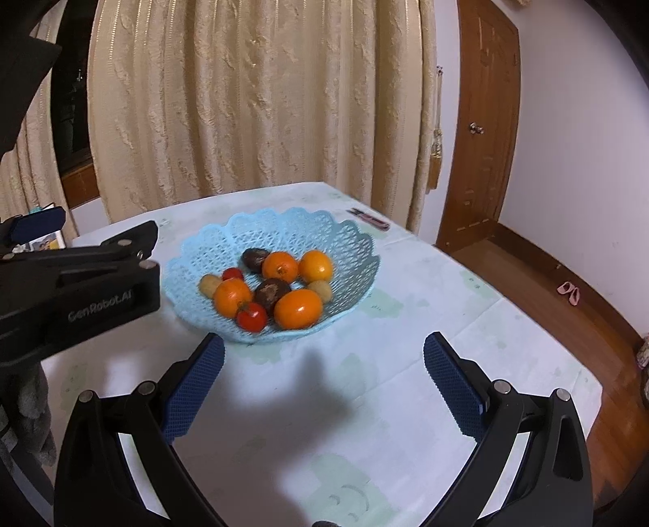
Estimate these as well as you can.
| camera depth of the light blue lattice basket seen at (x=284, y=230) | 32.9 cm. |
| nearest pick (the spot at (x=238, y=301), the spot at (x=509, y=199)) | The spot at (x=238, y=301). |
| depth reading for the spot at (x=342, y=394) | 17.5 cm. |
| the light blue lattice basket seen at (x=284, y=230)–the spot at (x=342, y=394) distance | 22.3 cm. |
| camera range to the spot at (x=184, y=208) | 46.0 cm. |
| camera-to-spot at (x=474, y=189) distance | 148.0 cm. |
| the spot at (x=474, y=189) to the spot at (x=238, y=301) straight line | 181.1 cm. |
